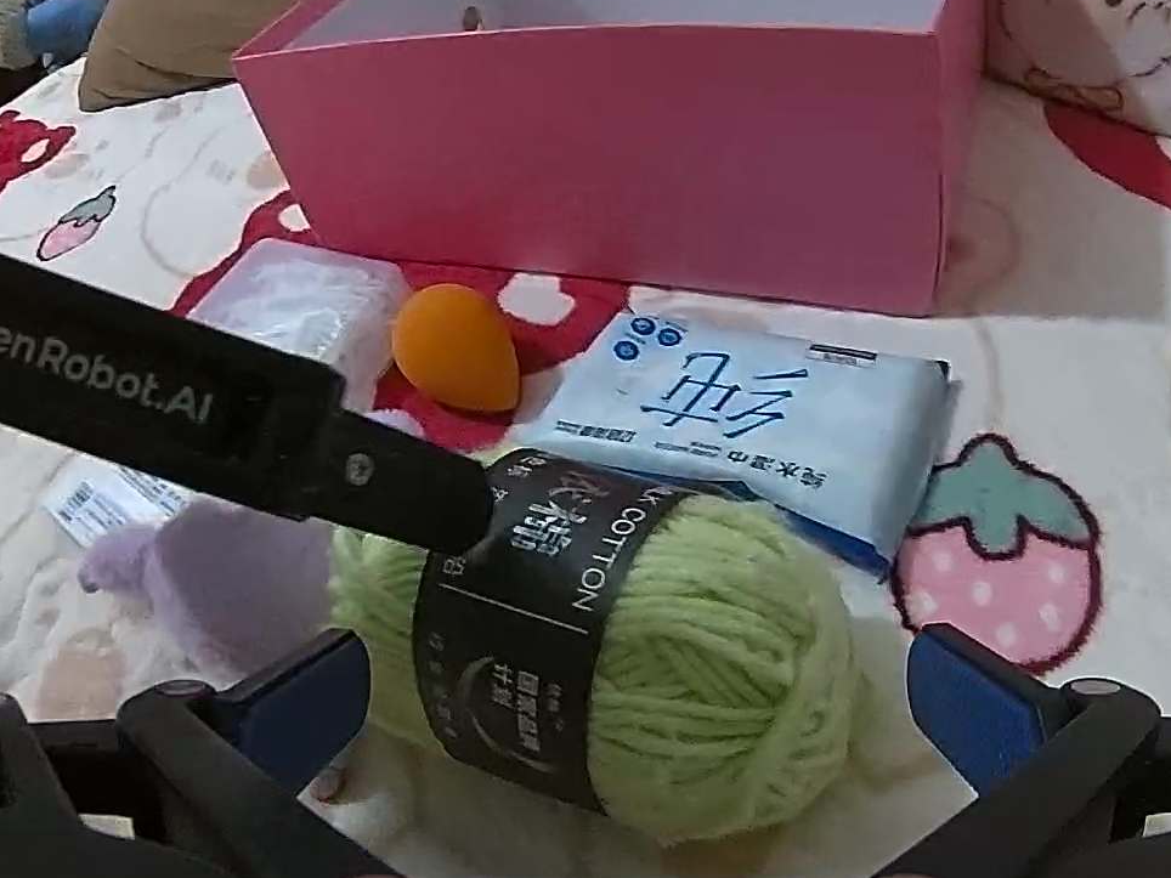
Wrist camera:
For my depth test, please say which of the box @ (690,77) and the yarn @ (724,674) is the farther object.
The farther one is the box.

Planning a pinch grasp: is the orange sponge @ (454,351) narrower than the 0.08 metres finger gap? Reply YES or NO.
YES

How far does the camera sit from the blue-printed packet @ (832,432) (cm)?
That's 25.9 centimetres.

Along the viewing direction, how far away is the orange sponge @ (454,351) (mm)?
Around 315 millimetres.

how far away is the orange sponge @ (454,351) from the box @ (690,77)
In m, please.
It comes to 0.125 metres.

